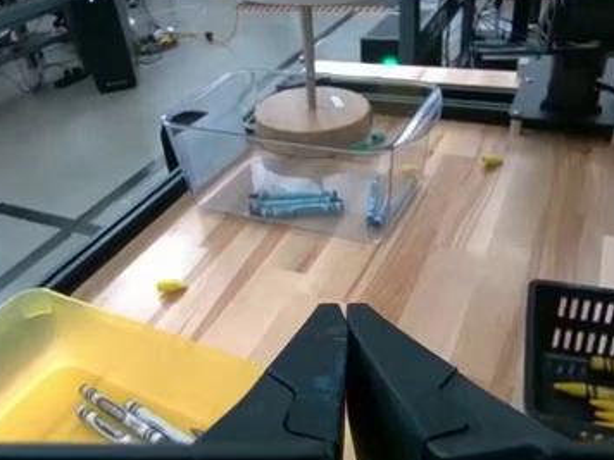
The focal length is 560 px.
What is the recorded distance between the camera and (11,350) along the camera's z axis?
377 millimetres

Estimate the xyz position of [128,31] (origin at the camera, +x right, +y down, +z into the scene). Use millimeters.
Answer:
(-1141, -1267, 3548)

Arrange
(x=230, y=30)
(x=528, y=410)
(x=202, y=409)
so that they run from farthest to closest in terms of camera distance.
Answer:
(x=230, y=30) > (x=202, y=409) > (x=528, y=410)

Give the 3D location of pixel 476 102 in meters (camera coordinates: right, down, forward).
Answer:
(0.216, -0.162, 0.716)

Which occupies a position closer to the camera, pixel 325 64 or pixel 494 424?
pixel 494 424

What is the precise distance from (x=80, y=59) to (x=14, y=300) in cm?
364.4

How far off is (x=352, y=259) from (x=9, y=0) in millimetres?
3942

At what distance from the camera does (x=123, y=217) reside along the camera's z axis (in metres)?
0.552

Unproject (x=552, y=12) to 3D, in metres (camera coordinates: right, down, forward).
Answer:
(0.259, -0.229, 0.593)

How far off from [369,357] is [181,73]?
3.978 metres

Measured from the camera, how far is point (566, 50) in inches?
24.20

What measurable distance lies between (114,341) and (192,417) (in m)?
0.073

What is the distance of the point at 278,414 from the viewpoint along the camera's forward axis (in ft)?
0.206

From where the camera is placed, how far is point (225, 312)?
1.477ft

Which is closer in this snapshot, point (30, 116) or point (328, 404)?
point (328, 404)

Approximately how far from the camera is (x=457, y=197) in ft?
1.857

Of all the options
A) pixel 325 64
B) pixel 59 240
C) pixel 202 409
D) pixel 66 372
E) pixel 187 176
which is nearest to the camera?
pixel 202 409

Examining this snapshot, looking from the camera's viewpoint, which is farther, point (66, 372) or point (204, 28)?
point (204, 28)

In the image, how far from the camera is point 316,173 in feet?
1.630

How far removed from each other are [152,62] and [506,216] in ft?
12.971

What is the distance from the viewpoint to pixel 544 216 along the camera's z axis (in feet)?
1.720

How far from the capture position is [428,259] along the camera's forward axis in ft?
1.598

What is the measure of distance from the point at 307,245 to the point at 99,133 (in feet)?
9.332
